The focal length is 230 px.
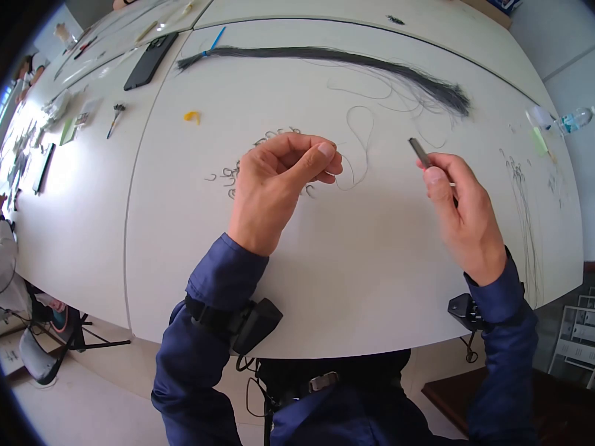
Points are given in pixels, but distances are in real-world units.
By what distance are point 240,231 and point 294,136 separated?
101mm

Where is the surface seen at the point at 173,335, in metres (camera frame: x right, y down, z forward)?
(-0.134, 0.114, 0.193)

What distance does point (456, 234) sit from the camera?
165 mm

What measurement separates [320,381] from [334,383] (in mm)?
32

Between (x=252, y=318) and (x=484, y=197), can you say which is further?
(x=252, y=318)

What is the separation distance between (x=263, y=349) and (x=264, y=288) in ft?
0.280

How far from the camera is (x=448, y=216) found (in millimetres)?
169

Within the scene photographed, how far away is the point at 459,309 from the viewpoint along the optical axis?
0.210 m

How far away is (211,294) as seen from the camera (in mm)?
190

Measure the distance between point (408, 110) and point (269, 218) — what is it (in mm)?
284

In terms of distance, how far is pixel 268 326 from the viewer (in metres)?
0.217

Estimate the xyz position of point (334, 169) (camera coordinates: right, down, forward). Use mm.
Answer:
(37, -55, 225)

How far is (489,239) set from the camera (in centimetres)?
14.9

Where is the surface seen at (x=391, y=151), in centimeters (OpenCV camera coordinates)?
(12.8, -10.2, 28.7)

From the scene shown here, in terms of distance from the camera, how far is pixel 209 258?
20.2 centimetres

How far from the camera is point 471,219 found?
156 mm

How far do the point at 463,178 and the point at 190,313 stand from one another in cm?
29.1

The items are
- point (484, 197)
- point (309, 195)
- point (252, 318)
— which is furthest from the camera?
point (309, 195)

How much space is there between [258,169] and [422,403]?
4.541 ft

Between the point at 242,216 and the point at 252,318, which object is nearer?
the point at 242,216

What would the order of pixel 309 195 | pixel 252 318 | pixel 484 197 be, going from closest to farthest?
pixel 484 197
pixel 252 318
pixel 309 195

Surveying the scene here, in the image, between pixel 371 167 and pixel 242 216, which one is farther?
pixel 371 167

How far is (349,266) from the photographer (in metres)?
0.265
